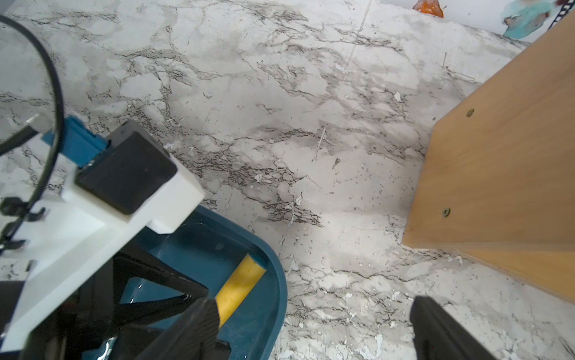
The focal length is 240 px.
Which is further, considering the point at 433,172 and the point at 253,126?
the point at 253,126

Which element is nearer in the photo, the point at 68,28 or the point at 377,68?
the point at 377,68

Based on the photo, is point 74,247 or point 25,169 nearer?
point 74,247

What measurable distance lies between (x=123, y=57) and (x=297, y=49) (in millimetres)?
244

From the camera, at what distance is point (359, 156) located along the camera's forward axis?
289 millimetres

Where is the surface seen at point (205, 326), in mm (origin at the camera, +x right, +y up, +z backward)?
(-29, -49, -91)

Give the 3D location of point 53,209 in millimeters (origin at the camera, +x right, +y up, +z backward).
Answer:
(-113, -13, -129)

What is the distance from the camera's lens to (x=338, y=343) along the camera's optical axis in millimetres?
239

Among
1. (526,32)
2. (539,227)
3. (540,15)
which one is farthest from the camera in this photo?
(526,32)

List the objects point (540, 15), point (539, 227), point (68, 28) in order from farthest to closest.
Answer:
point (68, 28) → point (540, 15) → point (539, 227)

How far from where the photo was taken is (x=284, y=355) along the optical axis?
241 millimetres

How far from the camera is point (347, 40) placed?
0.34m

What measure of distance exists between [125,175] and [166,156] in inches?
0.75

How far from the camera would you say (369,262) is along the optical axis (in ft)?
0.84

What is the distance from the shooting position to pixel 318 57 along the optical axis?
1.093 ft

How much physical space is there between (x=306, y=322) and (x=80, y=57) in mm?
440

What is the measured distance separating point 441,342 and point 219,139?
288mm

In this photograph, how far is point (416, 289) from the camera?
244mm

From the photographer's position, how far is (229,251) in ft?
0.88

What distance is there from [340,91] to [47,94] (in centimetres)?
38.8

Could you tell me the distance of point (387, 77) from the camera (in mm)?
316

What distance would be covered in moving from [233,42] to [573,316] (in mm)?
493

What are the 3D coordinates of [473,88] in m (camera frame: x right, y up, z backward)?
(0.245, 0.112, -0.301)
